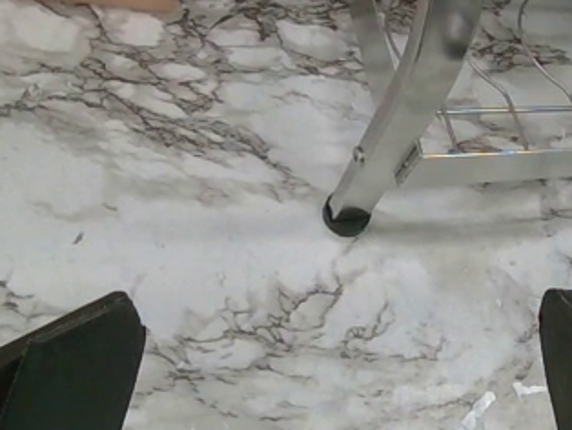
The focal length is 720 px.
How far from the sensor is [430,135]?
382mm

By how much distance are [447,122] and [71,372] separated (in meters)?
0.30

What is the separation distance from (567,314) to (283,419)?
0.20 m

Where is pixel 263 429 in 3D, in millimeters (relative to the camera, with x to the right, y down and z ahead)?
(-9, 91, 308)

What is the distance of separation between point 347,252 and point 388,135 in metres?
0.09

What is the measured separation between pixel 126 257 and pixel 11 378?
228 mm

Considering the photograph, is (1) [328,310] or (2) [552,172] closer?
(1) [328,310]

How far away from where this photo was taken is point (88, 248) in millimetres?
327

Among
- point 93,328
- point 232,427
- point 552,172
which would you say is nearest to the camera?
point 93,328

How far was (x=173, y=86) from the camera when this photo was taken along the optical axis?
1.202 ft

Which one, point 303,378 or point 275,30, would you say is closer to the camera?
point 303,378

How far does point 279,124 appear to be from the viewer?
1.209 ft

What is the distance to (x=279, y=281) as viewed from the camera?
0.34m

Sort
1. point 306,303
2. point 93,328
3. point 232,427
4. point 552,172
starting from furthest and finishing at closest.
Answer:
1. point 552,172
2. point 306,303
3. point 232,427
4. point 93,328

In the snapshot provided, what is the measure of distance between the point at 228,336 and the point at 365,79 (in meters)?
0.16

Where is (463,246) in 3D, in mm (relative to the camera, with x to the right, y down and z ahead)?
(91, 16, 359)

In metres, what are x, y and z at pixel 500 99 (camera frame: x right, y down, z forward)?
(0.123, -0.067, 0.401)

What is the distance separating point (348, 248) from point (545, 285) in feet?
0.35

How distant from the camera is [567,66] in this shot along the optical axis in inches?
16.55

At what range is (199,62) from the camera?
0.37m

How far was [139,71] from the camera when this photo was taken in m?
0.37

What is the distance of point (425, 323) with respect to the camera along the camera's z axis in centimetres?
33.9

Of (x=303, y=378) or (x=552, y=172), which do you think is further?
(x=552, y=172)
